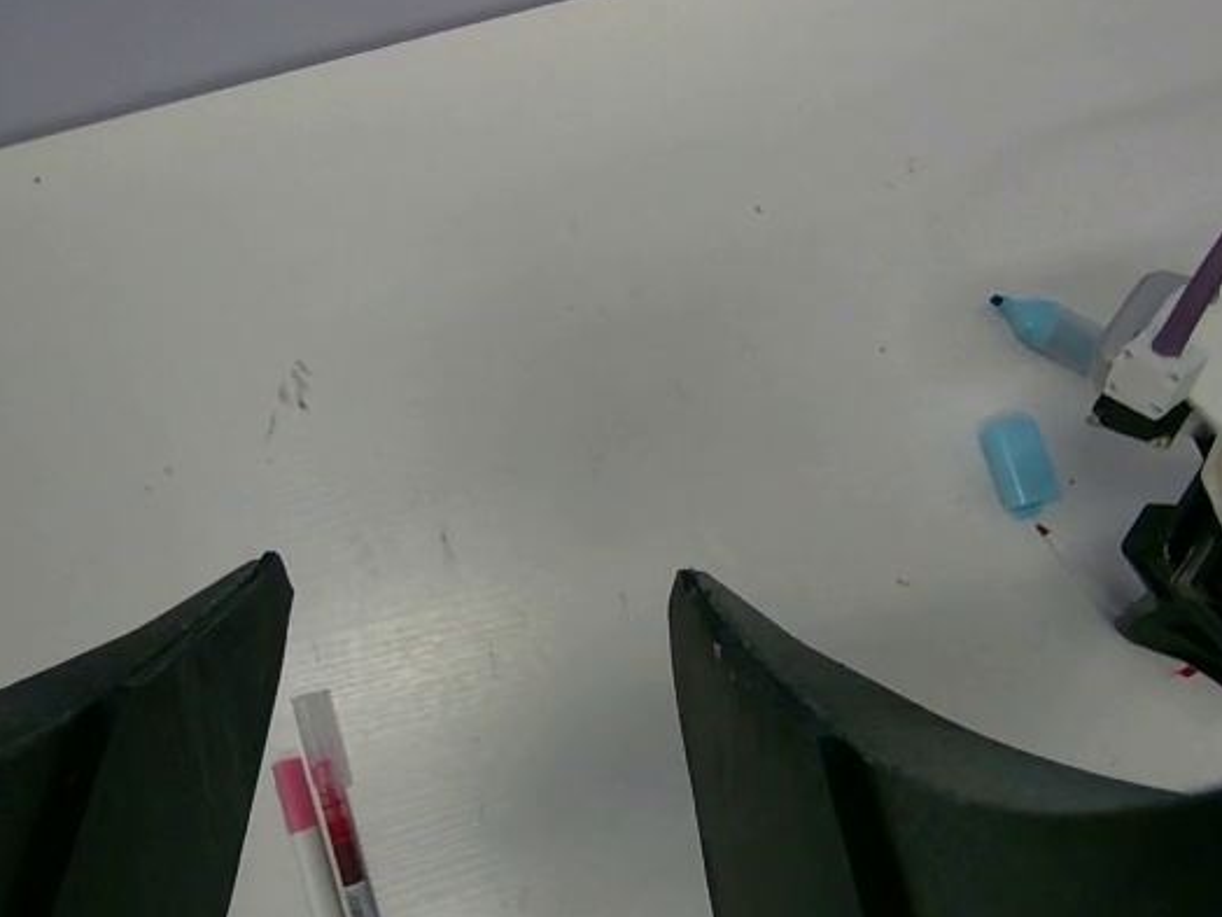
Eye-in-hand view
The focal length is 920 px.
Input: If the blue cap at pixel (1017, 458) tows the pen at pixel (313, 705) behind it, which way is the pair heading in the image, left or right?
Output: right
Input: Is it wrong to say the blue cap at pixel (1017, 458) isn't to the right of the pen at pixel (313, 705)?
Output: yes
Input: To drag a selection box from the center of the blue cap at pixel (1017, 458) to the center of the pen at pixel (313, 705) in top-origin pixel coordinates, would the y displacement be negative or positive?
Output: positive
